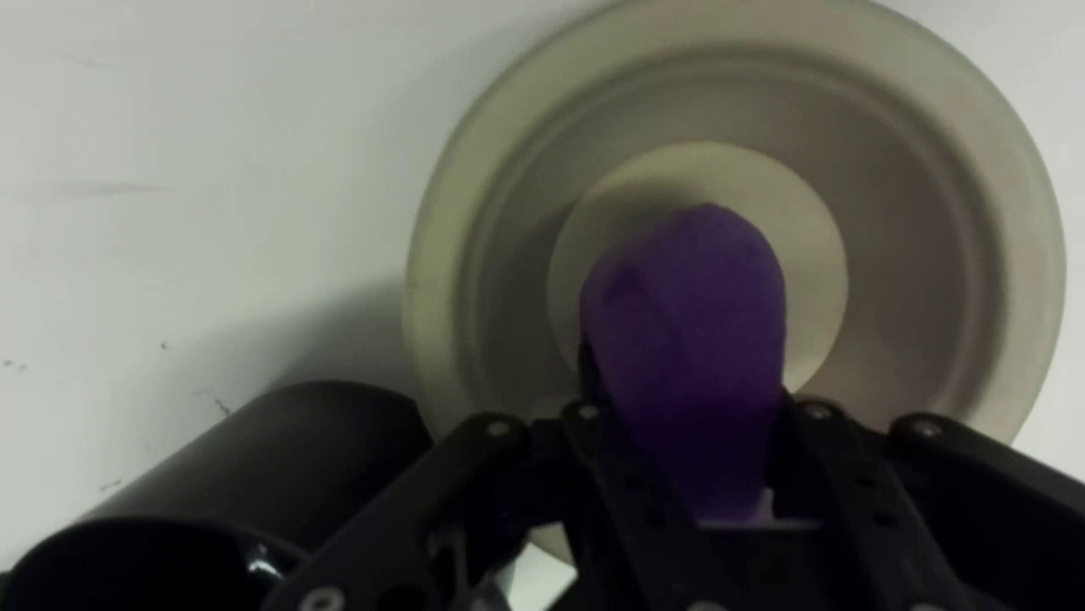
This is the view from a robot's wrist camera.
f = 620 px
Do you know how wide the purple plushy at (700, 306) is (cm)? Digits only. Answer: 4.0
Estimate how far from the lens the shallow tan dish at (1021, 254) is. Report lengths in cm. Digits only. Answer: 14.4
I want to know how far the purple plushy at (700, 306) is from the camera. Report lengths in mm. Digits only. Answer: 133
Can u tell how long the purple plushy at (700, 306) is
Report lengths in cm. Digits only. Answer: 5.7
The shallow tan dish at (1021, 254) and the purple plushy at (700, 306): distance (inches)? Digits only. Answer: 3.1
